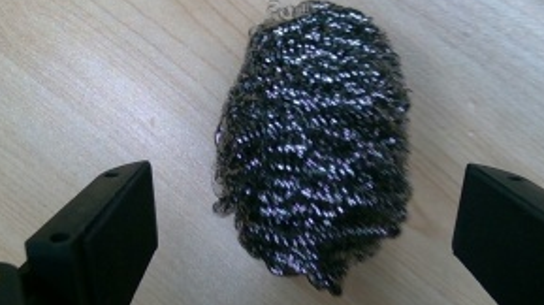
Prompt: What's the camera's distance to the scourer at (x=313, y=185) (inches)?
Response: 3.4

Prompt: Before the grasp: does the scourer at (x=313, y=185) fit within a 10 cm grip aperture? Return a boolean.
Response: True

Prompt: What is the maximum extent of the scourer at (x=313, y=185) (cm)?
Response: 6.8

